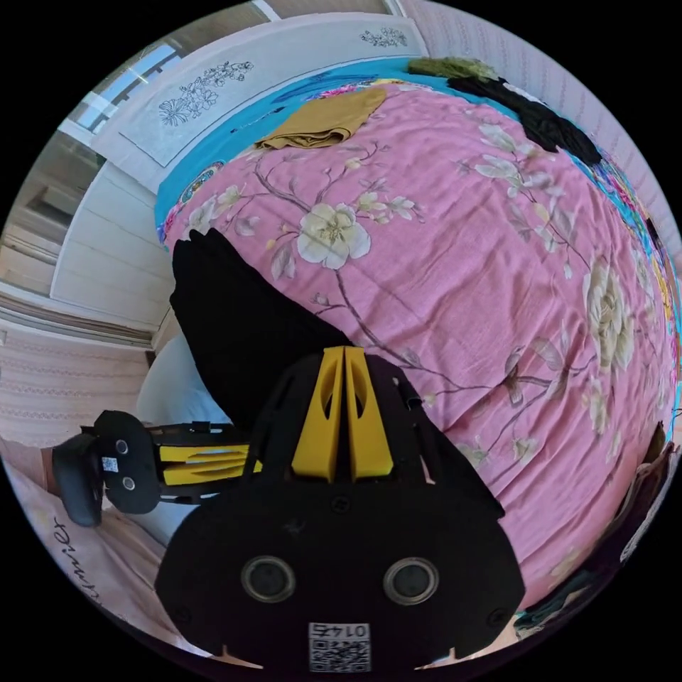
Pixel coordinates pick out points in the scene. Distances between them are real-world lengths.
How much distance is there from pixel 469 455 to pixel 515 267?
21.5 centimetres

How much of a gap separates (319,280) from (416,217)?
140 mm

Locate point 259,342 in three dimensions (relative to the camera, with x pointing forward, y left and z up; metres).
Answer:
(0.224, 0.099, 0.009)

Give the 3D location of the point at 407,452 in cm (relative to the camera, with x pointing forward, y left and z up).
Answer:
(6.2, -2.2, -3.6)

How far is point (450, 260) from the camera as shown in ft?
0.607

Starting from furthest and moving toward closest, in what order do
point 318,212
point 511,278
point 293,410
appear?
point 318,212 → point 511,278 → point 293,410

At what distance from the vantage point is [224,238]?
0.844ft

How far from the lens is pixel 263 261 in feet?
0.790

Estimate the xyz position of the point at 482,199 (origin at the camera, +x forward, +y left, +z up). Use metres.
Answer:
(0.184, -0.188, 0.204)

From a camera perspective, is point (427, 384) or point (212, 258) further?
point (212, 258)

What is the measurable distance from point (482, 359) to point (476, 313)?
0.151 feet

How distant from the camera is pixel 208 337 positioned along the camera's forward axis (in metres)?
0.238

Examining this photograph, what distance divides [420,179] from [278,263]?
0.748 feet

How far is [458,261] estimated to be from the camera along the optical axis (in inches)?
7.22

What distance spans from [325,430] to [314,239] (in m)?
0.226

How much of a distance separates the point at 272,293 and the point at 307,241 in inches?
3.09

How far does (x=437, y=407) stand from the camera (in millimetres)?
174

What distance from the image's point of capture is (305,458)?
0.061m

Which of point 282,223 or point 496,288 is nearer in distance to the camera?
point 496,288

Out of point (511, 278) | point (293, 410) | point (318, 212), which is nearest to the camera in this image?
point (293, 410)

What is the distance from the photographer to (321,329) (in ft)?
0.683

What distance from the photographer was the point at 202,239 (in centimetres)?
24.8

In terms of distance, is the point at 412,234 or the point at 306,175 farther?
the point at 306,175
